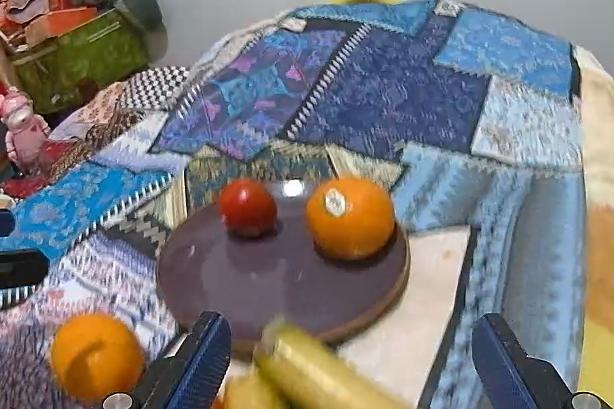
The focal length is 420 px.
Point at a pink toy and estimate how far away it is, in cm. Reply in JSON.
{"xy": [25, 137], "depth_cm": 81.6}
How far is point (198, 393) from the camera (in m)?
0.09
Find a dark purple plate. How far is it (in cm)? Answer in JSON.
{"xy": [276, 274], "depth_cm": 31.3}
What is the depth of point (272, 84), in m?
0.55
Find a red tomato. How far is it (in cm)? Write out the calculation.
Pixel: (246, 207)
Edges: (234, 180), (261, 235)
Apparent span = sqrt((261 - 234)**2 + (235 - 180)**2) = 61 px
Physical span ~ 5.1 cm
Distance = focal length * physical span / apparent span = 420 * 5.1 / 61 = 35.1 cm
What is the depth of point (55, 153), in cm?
83.1
